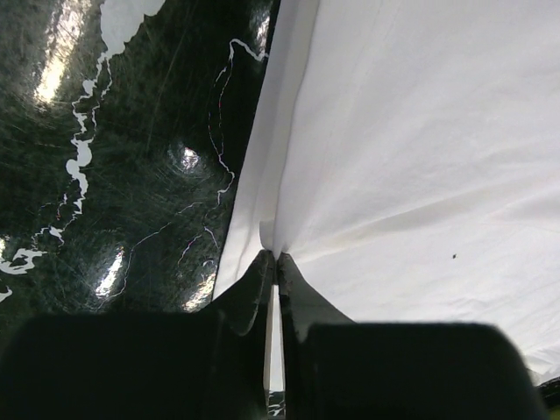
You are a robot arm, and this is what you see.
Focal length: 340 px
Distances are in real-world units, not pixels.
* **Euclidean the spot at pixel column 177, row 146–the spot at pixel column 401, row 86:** 9.1 centimetres
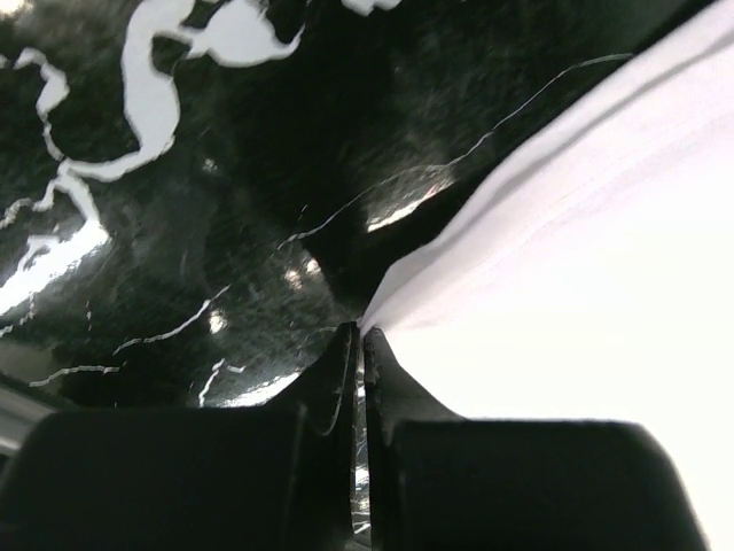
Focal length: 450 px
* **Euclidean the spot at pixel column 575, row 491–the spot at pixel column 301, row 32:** 9.9 centimetres
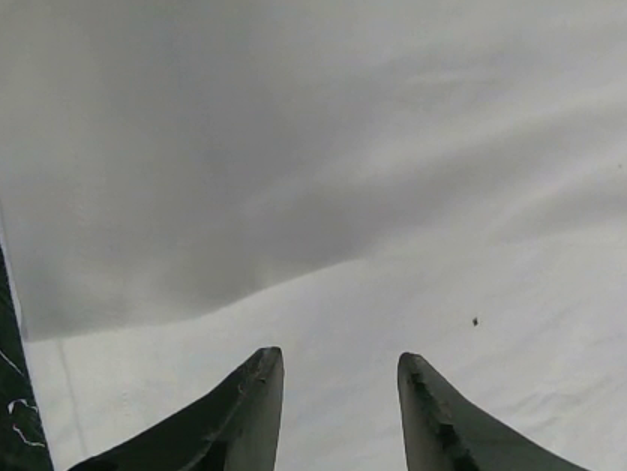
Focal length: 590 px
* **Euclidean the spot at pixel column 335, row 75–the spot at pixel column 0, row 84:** 7.1 centimetres
